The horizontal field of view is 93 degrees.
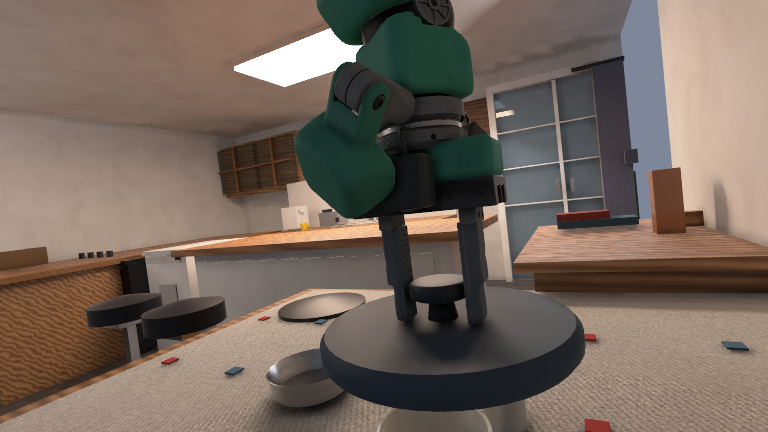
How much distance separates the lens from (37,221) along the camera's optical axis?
13.590 feet

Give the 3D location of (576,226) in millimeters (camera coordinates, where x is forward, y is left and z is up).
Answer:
(1951, -1032, -56)

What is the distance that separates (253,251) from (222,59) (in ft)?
6.760

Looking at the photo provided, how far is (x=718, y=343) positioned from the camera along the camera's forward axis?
820 mm

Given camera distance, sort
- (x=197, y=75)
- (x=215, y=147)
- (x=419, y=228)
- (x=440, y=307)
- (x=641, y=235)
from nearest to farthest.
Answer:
1. (x=440, y=307)
2. (x=641, y=235)
3. (x=419, y=228)
4. (x=197, y=75)
5. (x=215, y=147)

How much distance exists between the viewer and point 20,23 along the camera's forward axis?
2.478m

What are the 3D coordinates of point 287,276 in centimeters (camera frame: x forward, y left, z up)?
(244.7, 64.9, -40.7)

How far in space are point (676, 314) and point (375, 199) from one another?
1161 millimetres

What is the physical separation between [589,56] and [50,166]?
6353mm

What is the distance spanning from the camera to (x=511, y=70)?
4.466 m

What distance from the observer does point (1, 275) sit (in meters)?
3.054

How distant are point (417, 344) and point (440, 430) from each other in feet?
1.271

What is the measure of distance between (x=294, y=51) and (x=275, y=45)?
0.167m

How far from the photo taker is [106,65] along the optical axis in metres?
3.239

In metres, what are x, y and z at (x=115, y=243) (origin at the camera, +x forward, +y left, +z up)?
(4.822, 3.556, -0.364)

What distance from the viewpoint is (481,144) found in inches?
9.28

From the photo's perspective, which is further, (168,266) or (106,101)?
(106,101)

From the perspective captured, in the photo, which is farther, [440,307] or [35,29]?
[35,29]

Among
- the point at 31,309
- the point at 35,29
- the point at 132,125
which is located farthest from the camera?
the point at 132,125

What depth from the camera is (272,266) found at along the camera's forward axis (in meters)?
2.502

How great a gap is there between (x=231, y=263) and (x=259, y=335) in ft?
5.228

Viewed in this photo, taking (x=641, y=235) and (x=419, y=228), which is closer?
(x=641, y=235)

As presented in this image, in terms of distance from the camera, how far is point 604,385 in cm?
70.9
